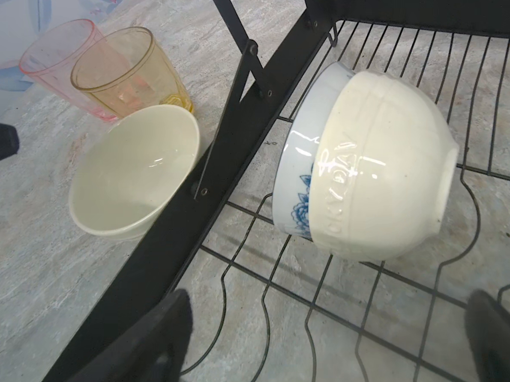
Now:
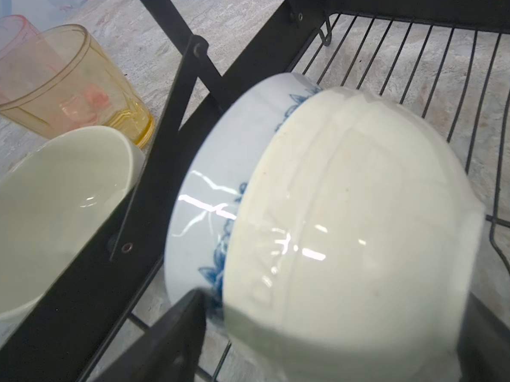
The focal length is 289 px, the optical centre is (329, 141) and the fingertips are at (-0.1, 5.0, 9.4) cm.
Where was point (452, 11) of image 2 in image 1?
[435, 19]
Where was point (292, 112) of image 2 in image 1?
[346, 85]
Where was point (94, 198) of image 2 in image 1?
[162, 159]
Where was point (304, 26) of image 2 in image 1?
[317, 31]
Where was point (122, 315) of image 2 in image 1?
[200, 239]
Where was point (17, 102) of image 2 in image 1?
[105, 86]
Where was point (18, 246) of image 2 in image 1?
[110, 195]
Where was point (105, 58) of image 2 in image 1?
[165, 54]
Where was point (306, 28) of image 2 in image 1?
[319, 32]
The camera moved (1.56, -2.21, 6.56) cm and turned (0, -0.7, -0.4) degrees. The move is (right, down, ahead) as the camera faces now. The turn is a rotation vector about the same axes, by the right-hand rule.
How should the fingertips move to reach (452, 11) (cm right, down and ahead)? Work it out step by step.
Match in image 1: (435, 19)
Lens distortion: small
Corrected for the turn = (435, 19) rotated by (0, 0.7, 0.4) degrees = (440, 19)
Shift in x = 440 - 452 = -12 px
Pixels from centre = 440 - 329 = 111 px
Depth = (focal length · move right - pixels from centre · move ahead) / shift = (289 · 1.56 - 111 · 6.56) / (-12) = (450.84 - 728.16) / (-12) = -277.32 / (-12) = 23.1 cm
Right of the camera ≈ 10.0 cm
Down from the camera ≈ -9.8 cm
Offset = (right, down, depth) - fingertips = (10.0, -9.8, 23.1) - (-0.1, 5.0, 9.4) = (10.1, -14.8, 13.7) cm
Would closing now pinch that exact spot? no
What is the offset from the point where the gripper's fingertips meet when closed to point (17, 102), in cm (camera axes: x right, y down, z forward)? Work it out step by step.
Match in image 1: (105, 86)
Lens distortion: small
Corrected for the turn = (105, 86) rotated by (0, 0.7, 0.4) degrees = (111, 85)
Shift in x = 111 - 17 = 94 px
Pixels from centre = 111 - 329 = -218 px
Depth = (focal length · move right - pixels from centre · move ahead) / shift = (289 · 1.56 - (-218) · 6.56) / 94 = (450.84 - (-1430.08)) / 94 = 1880.92 / 94 = 20.0 cm
Right of the camera = (x - centre x) · depth / focal length = (17 - 329) · 20.0 / 289 = -21.6 cm
Down from the camera = (y - centre y) · depth / focal length = (102 - 141) · 20.0 / 289 = -2.7 cm
Offset = (right, down, depth) - fingertips = (-21.6, -2.7, 20.0) - (-0.1, 5.0, 9.4) = (-21.5, -7.7, 10.6) cm
Would closing now pinch that exact spot? no
